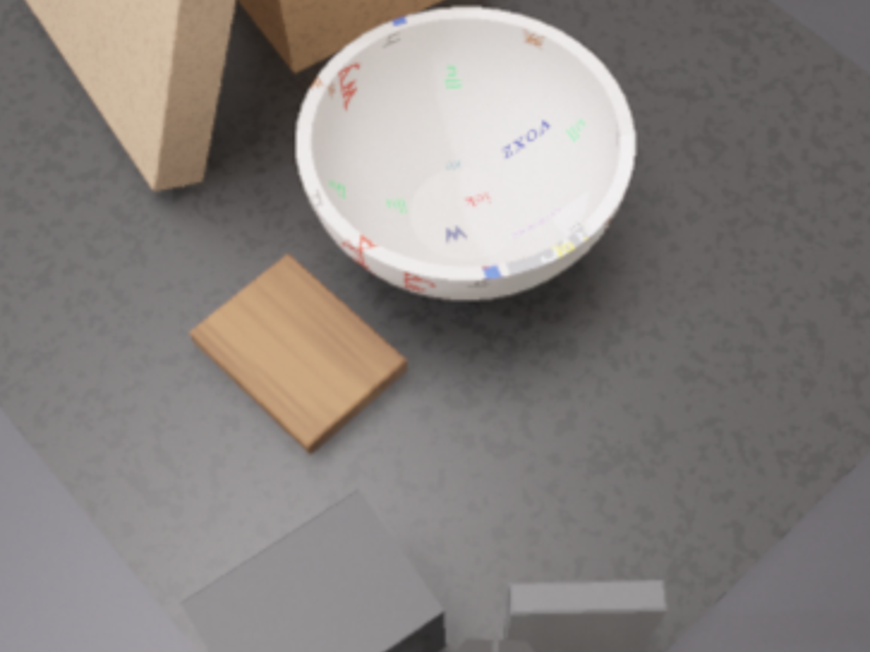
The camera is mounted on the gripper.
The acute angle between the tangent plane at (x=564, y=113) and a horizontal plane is 58°.
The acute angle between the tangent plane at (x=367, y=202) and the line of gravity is 48°.
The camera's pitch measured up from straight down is 29°.
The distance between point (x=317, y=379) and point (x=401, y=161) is 4.0 in.
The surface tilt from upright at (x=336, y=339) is 90°.
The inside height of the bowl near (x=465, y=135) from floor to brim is 1.9 in.
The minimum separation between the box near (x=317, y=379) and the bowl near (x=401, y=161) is 0.8 in.
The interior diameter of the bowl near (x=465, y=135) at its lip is 4.4 in.
